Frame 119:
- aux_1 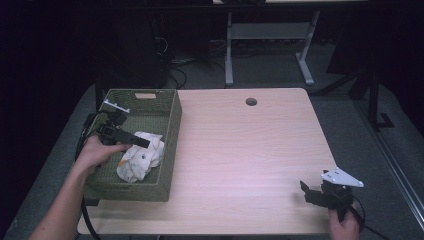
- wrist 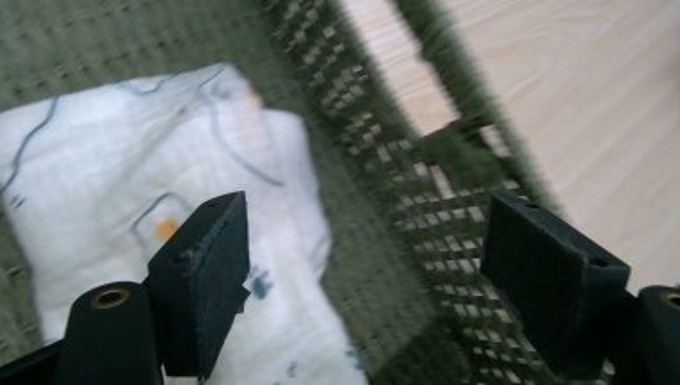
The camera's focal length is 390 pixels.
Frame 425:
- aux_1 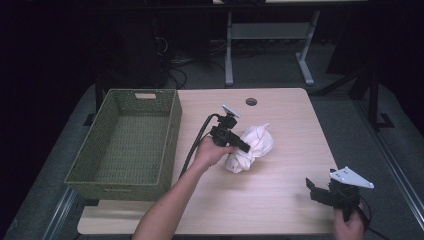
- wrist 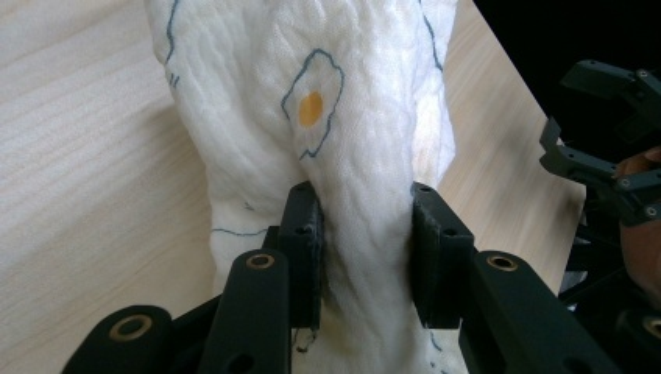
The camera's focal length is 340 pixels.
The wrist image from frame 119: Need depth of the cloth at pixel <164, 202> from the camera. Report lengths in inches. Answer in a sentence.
It's about 6.1 inches away.
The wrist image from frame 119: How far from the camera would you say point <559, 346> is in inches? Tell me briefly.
2.9 inches.
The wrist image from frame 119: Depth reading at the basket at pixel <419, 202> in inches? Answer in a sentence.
The basket at pixel <419, 202> sits about 7.9 inches away.
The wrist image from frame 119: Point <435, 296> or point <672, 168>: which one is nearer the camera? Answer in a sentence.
Point <435, 296> is nearer.
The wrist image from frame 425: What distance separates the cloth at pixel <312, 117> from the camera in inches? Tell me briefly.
Around 3.6 inches.
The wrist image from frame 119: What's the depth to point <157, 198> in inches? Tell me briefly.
Estimated at 6.1 inches.
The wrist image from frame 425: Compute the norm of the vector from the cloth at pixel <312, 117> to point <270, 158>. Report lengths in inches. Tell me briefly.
Looks like 0.9 inches.
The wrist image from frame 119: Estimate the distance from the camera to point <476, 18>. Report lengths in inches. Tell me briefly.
Somewhere near 12.5 inches.
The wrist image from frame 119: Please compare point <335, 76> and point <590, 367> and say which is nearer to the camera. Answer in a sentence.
I'd say point <590, 367>.
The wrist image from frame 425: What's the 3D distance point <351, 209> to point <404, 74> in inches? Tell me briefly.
1.5 inches
